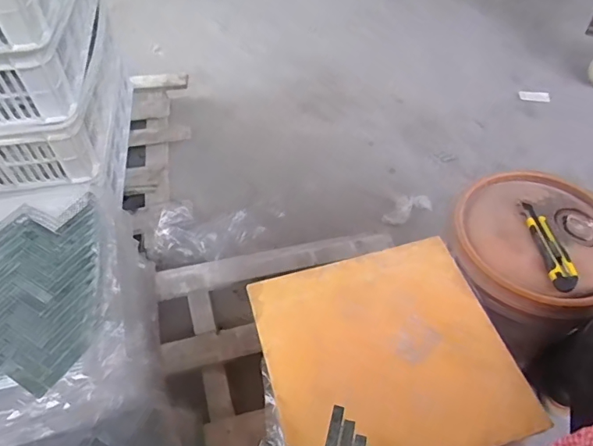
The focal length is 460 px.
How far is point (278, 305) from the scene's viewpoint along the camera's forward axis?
671 millimetres

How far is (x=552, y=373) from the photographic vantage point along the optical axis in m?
0.792

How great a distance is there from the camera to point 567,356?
2.437 ft

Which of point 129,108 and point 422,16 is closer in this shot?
point 129,108

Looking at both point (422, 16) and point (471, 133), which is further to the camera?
point (422, 16)

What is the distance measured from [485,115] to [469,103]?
0.079 meters

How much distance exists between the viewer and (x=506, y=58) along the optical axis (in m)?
1.818

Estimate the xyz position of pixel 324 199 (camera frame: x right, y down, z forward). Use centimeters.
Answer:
(7.5, -6.2, 122.9)

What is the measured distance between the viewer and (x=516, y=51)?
1.844 m

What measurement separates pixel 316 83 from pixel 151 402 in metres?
1.179

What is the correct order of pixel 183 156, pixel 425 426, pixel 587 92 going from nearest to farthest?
pixel 425 426 < pixel 183 156 < pixel 587 92

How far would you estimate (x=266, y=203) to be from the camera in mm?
1180

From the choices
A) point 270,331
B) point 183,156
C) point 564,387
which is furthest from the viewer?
point 183,156

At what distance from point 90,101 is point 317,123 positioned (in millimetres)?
709

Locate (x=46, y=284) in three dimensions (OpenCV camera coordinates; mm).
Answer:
(-338, 84, 638)

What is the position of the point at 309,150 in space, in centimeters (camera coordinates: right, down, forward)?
(4.1, -22.3, 141.9)

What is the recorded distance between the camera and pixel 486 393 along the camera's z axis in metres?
0.566

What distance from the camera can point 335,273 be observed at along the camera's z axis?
0.712 meters

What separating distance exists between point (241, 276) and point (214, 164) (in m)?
0.412

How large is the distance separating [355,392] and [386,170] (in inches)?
34.61

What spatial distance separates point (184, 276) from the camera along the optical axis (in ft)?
3.357

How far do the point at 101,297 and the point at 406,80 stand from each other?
1518 mm

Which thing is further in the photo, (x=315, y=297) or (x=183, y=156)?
(x=183, y=156)
